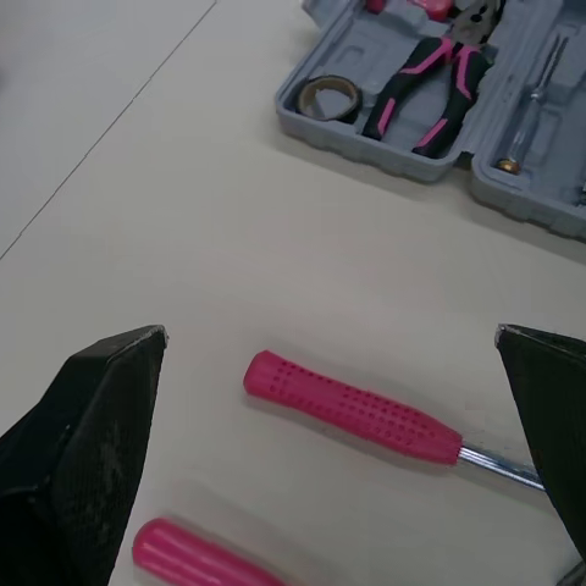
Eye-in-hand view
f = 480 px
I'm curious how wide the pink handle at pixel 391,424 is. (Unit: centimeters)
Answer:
1.9
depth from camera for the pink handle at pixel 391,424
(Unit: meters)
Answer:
0.209
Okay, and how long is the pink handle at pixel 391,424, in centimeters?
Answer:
9.9
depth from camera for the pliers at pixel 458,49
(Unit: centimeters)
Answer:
30.8
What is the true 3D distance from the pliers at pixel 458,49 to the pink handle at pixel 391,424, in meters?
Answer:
0.246
